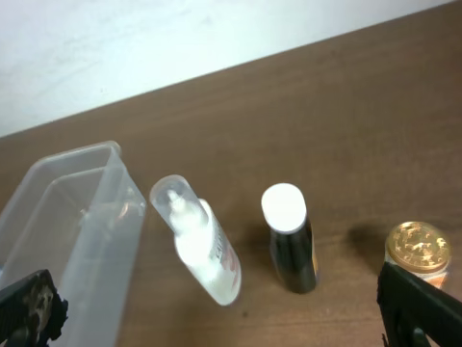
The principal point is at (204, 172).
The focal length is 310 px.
Compute the offset of the jar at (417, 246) from the fingertips (where they meet when closed) in the camera frame, x right, y forward, z up, in cm. (15.9, 13.6, -2.0)
State the position of the dark bottle relative to the fingertips of the gripper as x, y, z values in cm, with the camera axes being x right, y forward, z up. (6.9, 14.3, -2.9)
